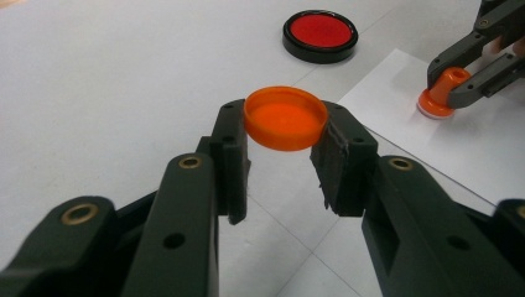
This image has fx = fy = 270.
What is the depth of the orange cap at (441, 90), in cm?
18.0
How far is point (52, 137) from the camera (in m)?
0.18
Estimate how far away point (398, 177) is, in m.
0.07
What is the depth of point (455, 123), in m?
0.20
